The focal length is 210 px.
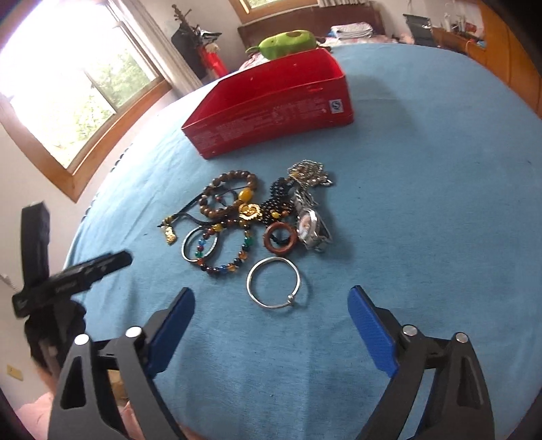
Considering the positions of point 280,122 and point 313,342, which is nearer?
point 313,342

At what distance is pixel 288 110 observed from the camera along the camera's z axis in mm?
234

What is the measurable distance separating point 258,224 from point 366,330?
0.149 m

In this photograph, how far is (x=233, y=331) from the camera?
0.163 meters

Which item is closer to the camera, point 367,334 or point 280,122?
point 367,334

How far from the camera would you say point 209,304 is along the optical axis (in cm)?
18.4

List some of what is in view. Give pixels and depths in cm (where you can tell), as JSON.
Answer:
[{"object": "black cord", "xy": [170, 234]}, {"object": "open red box", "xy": [271, 102], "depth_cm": 22.6}, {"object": "green plush toy", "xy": [288, 42]}, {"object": "brown ring", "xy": [280, 239]}, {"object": "window", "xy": [68, 85]}, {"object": "silver bangle", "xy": [273, 287]}]

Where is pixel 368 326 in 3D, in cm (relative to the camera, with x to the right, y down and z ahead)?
(4.5, 4.5, 8.3)

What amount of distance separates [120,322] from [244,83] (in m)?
0.517

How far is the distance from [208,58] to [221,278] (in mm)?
2582

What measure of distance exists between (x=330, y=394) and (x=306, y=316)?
2.58 inches

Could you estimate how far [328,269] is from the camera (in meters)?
0.161

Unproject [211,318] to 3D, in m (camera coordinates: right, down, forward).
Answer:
(-0.056, 0.082, 0.176)

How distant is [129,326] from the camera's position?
8.13 inches

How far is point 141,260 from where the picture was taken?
25.8 centimetres

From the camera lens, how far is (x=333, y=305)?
0.475ft

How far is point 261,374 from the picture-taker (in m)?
0.135

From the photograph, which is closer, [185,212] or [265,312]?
[265,312]
